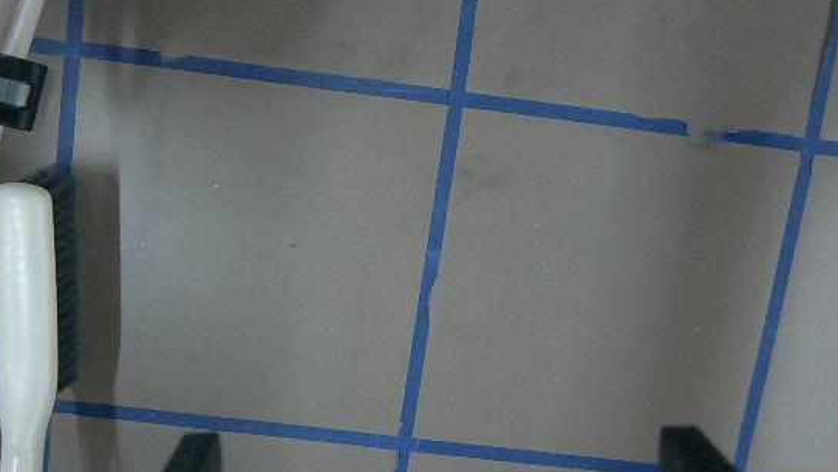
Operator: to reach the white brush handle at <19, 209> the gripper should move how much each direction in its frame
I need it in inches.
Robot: Left: 8.7 in; up: 0.9 in; forward: 9.8 in.
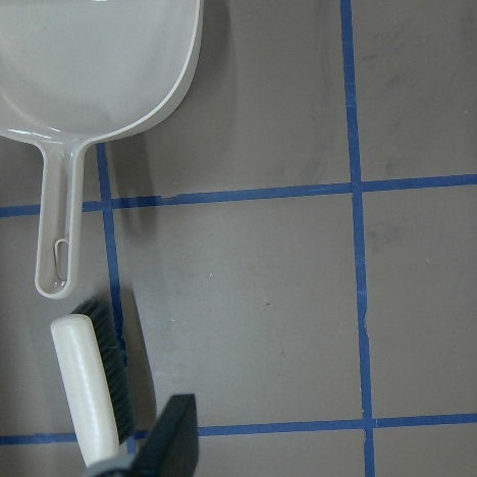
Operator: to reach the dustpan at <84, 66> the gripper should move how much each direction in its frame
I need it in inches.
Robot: Left: 8.8 in; up: 7.4 in; forward: 12.0 in.
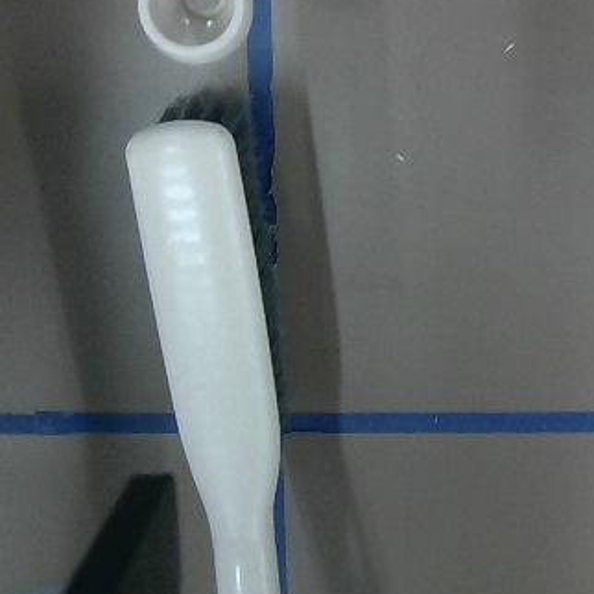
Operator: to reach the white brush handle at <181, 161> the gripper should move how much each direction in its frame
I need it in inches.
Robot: Left: 3.0 in; up: 2.1 in; forward: 5.0 in.
